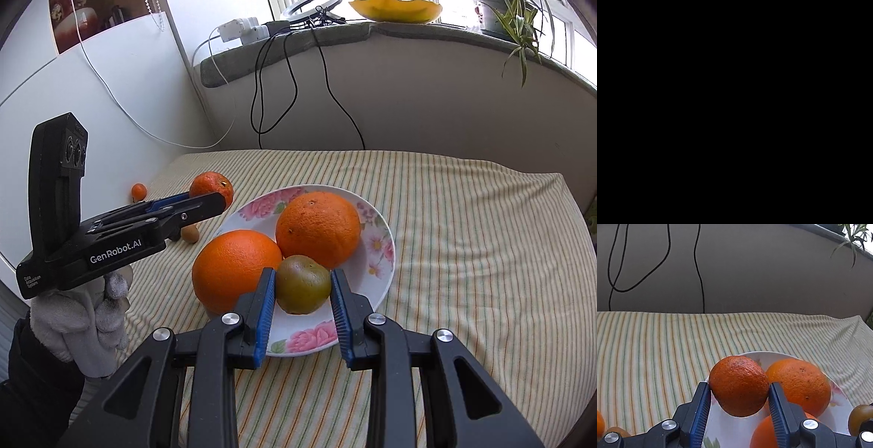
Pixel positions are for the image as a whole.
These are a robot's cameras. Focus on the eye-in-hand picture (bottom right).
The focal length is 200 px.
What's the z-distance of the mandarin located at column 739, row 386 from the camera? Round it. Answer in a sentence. I'd estimate 0.10 meters.
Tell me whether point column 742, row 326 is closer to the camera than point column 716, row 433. No.
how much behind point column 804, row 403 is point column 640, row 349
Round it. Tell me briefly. Roughly 0.07 meters farther from the camera.
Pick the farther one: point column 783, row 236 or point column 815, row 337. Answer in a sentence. Point column 783, row 236 is further.
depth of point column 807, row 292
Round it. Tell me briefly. Somewhere near 0.56 meters.
